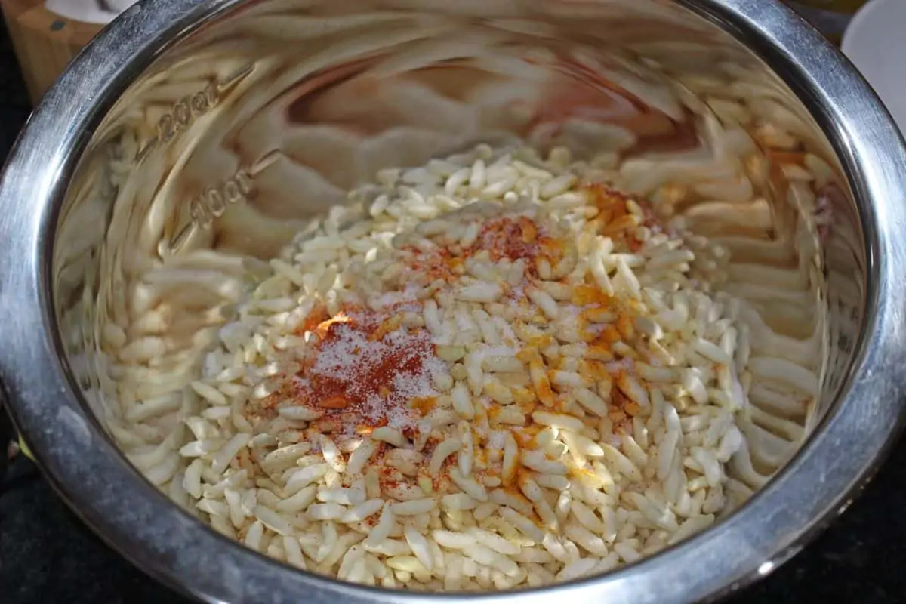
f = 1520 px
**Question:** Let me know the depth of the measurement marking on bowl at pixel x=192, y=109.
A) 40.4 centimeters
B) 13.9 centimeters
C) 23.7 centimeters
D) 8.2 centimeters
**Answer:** A

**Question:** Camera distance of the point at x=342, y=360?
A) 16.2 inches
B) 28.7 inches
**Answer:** A

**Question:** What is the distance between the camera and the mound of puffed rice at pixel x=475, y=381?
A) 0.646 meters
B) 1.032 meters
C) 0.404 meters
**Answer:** C

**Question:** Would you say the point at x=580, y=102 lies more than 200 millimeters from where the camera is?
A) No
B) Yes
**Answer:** B

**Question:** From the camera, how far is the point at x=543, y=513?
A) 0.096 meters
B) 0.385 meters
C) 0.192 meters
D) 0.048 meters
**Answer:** B

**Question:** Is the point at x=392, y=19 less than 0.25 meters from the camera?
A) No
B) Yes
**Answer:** A

